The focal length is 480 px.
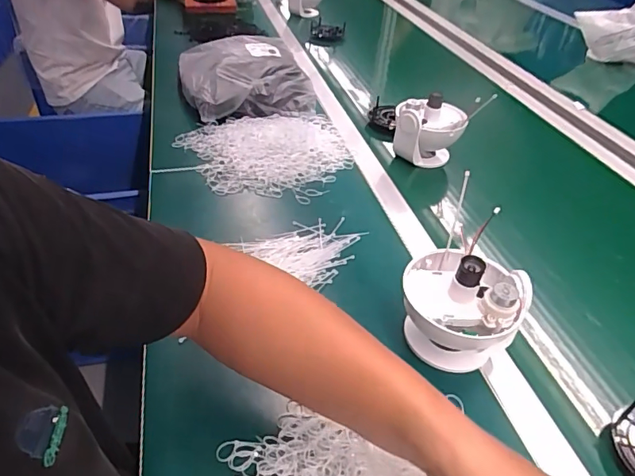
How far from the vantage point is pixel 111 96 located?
1.326 m

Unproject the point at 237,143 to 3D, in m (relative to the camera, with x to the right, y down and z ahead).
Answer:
(-0.140, -0.166, 0.829)

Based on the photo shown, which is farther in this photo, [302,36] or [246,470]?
[302,36]

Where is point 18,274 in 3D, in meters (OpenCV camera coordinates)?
(-0.145, 0.018, 0.222)

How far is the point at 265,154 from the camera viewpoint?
80.9 centimetres

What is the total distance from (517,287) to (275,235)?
32.0 centimetres

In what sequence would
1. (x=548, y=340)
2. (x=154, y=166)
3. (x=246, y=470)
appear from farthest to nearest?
(x=154, y=166) → (x=548, y=340) → (x=246, y=470)

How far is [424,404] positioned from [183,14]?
1424 mm

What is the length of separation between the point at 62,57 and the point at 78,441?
1.278 m

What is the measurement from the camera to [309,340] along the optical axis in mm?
343

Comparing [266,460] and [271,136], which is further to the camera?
[271,136]

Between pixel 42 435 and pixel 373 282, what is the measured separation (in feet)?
1.432

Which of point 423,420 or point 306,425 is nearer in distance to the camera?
point 423,420

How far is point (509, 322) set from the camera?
0.477 metres

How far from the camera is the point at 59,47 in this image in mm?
1243

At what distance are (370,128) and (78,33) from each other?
87.6 cm

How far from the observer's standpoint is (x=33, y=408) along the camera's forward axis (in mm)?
223

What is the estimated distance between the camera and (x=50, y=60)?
123.8 centimetres

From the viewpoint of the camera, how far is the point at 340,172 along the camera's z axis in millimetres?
806

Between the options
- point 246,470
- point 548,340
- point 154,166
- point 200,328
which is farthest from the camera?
point 154,166

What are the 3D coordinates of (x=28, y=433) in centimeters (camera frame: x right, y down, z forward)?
(-13.8, 9.4, 21.9)

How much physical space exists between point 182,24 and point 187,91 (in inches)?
24.18

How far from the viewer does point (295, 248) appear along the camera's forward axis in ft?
2.120
